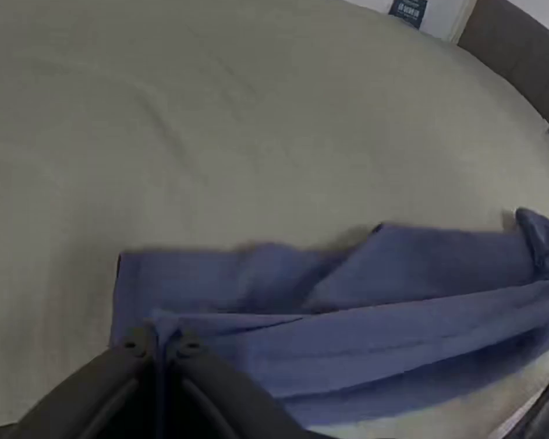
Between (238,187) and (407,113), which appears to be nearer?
(238,187)

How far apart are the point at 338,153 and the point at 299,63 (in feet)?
0.644

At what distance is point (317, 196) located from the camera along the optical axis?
290 millimetres

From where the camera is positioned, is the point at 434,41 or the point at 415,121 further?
the point at 434,41

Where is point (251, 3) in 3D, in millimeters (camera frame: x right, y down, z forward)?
(-20, -467, 624)

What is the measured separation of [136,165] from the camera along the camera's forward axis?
243mm

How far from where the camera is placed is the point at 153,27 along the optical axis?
406mm

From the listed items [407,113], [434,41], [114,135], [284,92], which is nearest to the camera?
[114,135]

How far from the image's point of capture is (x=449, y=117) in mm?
544

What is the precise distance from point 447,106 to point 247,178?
0.511m

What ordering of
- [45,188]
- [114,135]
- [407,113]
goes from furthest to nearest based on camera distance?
[407,113] → [114,135] → [45,188]

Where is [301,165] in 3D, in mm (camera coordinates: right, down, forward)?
(26, -49, 307)

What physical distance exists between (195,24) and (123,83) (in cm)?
23.0

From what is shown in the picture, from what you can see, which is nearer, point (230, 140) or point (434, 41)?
point (230, 140)

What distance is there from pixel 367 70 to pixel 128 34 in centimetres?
39.7

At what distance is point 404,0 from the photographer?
1.113 meters

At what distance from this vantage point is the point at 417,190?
0.356 m

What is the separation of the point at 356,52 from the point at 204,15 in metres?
0.298

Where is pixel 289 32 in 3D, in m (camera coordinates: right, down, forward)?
(0.046, -0.330, 0.541)

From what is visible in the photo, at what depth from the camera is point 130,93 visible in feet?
0.952

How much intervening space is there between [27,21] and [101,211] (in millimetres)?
393

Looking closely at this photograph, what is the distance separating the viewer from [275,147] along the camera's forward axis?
0.310 metres

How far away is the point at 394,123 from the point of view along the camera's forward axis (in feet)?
1.425
